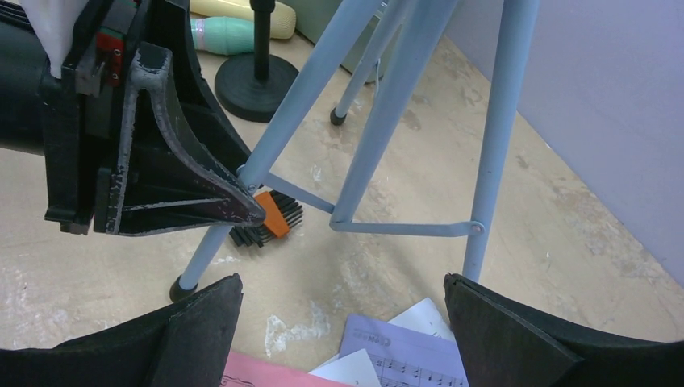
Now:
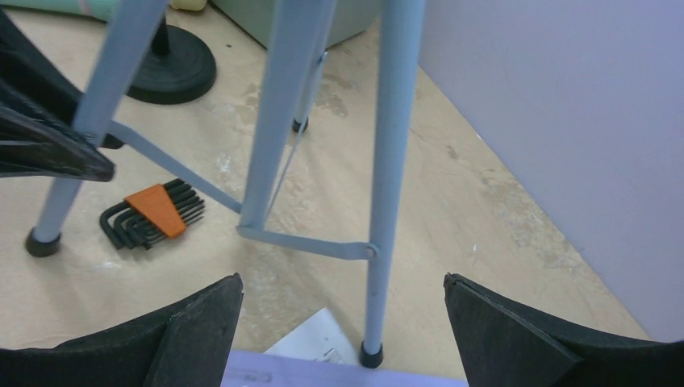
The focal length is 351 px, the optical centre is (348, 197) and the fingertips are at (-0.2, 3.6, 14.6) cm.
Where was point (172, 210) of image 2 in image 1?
[278, 214]
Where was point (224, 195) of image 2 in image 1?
[319, 200]
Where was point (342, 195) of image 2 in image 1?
[420, 202]
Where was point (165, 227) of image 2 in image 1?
[274, 229]
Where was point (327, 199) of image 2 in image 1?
[408, 206]
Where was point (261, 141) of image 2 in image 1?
[362, 153]
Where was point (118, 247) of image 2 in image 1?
[238, 244]
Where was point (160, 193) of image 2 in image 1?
[268, 199]
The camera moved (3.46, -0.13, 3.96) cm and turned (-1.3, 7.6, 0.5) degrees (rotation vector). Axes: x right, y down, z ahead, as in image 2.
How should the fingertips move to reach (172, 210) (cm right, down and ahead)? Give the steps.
Match in image 1: (278, 214)
Lens distortion: small
With the camera's turn undone = (278, 214) rotated by (1.3, -7.6, -0.5) degrees = (228, 207)
Parallax in x = 228 − 172 = 56 px
Pixels from centre = 228 − 348 = -120 px
Depth = (focal length × move right − pixels from centre × move ahead) ÷ parallax = (351 × 3.46 − (-120) × 3.96) ÷ 56 = (1214.46 − (-475.2)) ÷ 56 = 1689.66 ÷ 56 = 30.2 cm
Right of the camera ≈ -15.3 cm
Down from the camera ≈ 1.1 cm
From the fingertips = (right, down, depth) − fingertips = (-15.3, 1.1, 30.2) − (-0.2, 3.6, 14.6) = (-15.1, -2.5, 15.6) cm
Would closing now pinch that exact spot? no
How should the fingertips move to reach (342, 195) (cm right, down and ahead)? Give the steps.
Match in image 1: (420, 202)
Lens distortion: small
With the camera's turn undone = (420, 202) rotated by (1.3, -7.6, -0.5) degrees = (372, 194)
Parallax in x = 372 − 342 = 30 px
Pixels from centre = 372 − 348 = 24 px
Depth = (focal length × move right − pixels from centre × move ahead) ÷ parallax = (351 × 3.46 − 24 × 3.96) ÷ 30 = (1214.46 − 95.04) ÷ 30 = 1119.42 ÷ 30 = 37.3 cm
Right of the camera = (x − centre x) × depth ÷ focal length = (342 − 348) × 37.3 ÷ 351 = -0.6 cm
Down from the camera = (y − centre y) × depth ÷ focal length = (195 − 197) × 37.3 ÷ 351 = -0.2 cm
From the fingertips = (right, down, depth) − fingertips = (-0.6, -0.2, 37.3) − (-0.2, 3.6, 14.6) = (-0.4, -3.8, 22.7) cm
Would closing now pinch that exact spot? no
